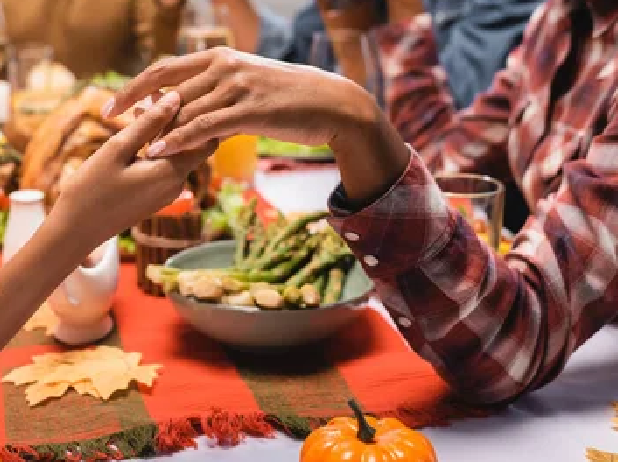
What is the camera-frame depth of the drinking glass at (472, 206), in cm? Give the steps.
Edges: (436, 177), (500, 248)
True span parallel to the image plane ≈ 12.6 cm
Span in the image = √((500 - 436)² + (248 - 177)²) = 96 px
Focal length ≈ 1010 px
Depth = focal length × true span / span in the image = 1010 × 12.6 / 96 = 132.6 cm
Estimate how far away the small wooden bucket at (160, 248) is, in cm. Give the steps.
Edges: (160, 214), (160, 292)
True span parallel to the image plane ≈ 11.1 cm
Span in the image = 292 - 214 = 78 px
Depth = focal length × true span / span in the image = 1010 × 11.1 / 78 = 143.7 cm
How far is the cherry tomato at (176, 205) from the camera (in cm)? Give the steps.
Edges: (157, 216), (189, 190)
True span parallel to the image plane ≈ 5.9 cm
Span in the image = √((189 - 157)² + (216 - 190)²) = 41 px
Depth = focal length × true span / span in the image = 1010 × 5.9 / 41 = 145.3 cm
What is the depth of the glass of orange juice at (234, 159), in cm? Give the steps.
Edges: (238, 134), (238, 182)
True span parallel to the image plane ≈ 8.9 cm
Span in the image = 182 - 134 = 48 px
Depth = focal length × true span / span in the image = 1010 × 8.9 / 48 = 187.3 cm
